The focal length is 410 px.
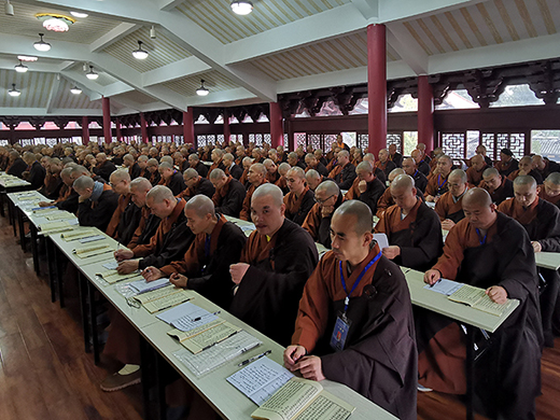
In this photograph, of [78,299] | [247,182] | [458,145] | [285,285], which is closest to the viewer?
[285,285]

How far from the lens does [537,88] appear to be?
888cm

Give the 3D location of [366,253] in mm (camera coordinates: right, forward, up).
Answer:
(453, 2125, -228)

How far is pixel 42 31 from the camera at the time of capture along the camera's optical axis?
43.2 feet

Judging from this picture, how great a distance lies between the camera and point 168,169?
7992 millimetres

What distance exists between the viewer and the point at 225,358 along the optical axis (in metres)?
2.04

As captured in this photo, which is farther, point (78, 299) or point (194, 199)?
point (78, 299)

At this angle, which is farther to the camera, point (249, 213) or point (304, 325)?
point (249, 213)

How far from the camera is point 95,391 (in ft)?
10.6

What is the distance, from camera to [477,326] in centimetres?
228

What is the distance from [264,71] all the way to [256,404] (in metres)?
13.5

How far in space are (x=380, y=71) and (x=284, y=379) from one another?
751 cm

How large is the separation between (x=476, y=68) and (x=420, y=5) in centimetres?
292

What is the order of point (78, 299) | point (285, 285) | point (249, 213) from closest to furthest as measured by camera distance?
point (285, 285) < point (78, 299) < point (249, 213)

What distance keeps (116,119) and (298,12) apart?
22.2 m

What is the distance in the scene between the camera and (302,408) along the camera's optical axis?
5.35ft

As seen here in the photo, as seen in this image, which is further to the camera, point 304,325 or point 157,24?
point 157,24

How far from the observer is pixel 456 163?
10.2 m

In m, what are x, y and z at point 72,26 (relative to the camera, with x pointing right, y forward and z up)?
(-6.22, 12.65, 5.52)

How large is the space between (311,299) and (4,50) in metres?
14.7

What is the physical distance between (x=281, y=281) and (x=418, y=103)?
31.2 ft

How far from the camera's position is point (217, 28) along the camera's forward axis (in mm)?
11195

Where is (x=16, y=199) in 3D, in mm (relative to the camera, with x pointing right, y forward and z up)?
(-4746, 7641, 184)
